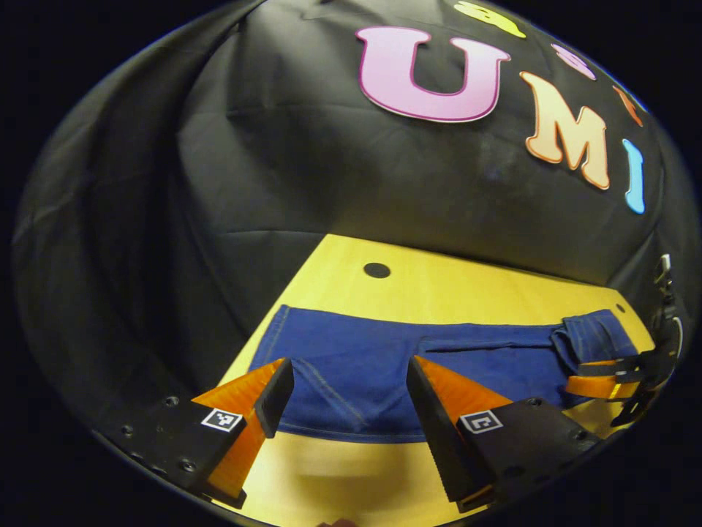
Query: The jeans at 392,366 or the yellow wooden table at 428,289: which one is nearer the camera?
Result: jeans
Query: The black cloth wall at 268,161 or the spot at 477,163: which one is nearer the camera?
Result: spot at 477,163
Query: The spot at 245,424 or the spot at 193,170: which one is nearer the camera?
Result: spot at 245,424
